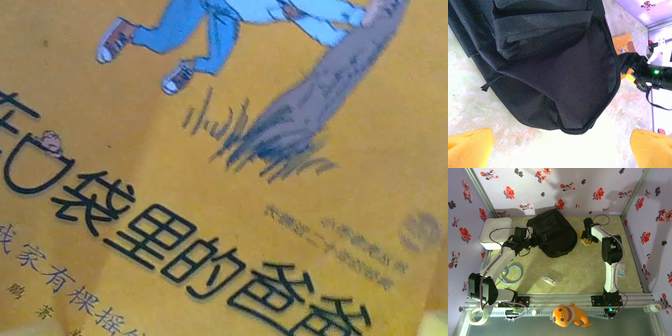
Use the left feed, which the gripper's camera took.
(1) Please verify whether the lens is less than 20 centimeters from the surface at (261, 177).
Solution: yes
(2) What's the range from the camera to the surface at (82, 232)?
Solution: 9.8 centimeters
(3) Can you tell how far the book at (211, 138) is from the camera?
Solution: 10.0 centimeters
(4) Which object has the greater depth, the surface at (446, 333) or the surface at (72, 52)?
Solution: the surface at (72, 52)
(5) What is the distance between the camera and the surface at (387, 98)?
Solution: 10.1 centimeters
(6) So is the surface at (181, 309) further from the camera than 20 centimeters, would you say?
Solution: no
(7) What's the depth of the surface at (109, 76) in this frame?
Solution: 10.2 centimeters
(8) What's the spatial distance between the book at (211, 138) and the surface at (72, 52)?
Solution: 4.2 centimeters
